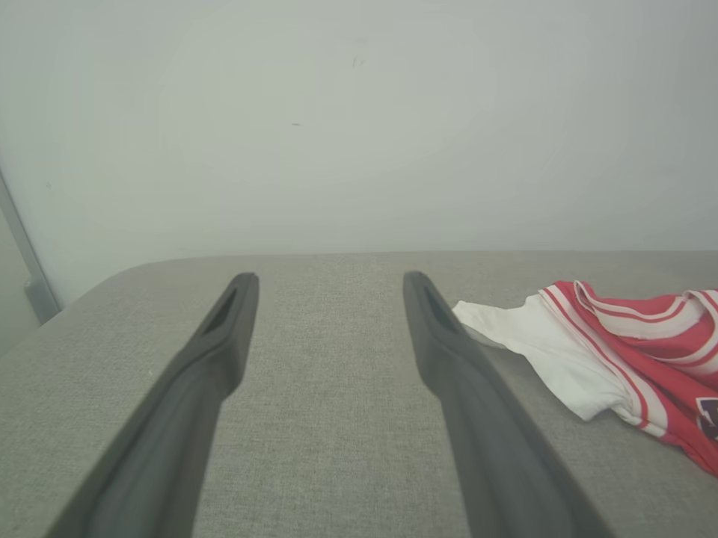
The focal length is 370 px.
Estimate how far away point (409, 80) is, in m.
0.592
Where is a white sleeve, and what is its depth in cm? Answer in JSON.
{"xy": [523, 329], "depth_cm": 32.4}
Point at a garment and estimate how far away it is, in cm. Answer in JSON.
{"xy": [699, 361], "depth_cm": 23.2}
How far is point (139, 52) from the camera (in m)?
0.600
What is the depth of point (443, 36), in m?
0.562
